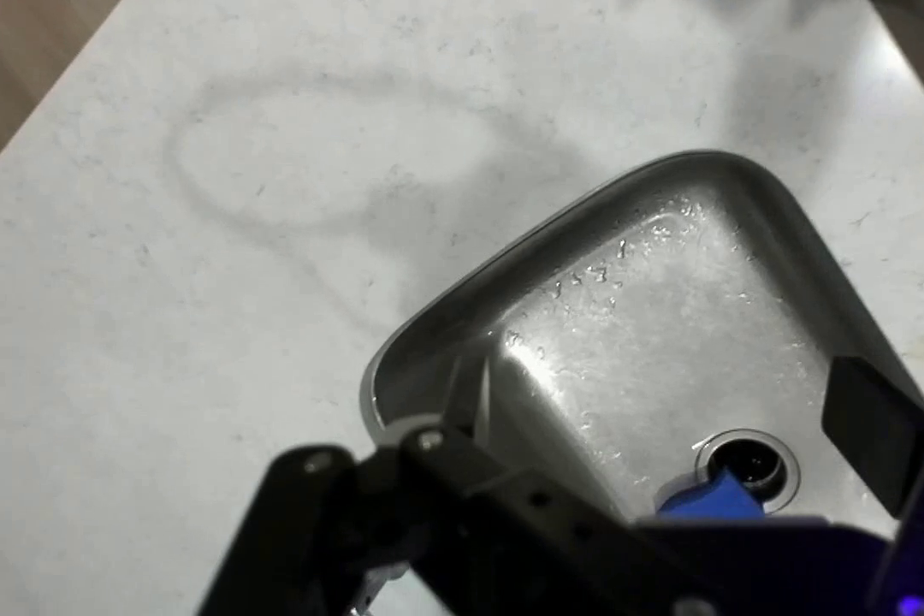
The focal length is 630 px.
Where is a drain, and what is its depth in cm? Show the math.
Location: (747, 452)
Edge pixels: (706, 443), (796, 488)
Apparent size = sqrt((796 - 706)^2 + (488 - 443)^2) = 101 px
Actual size ≈ 11.7 cm
Distance = focal length * actual size / apparent size = 630 * 11.7 / 101 = 73.0 cm
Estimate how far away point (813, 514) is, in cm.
74.9
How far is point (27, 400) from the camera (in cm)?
68.8
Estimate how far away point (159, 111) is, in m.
0.543
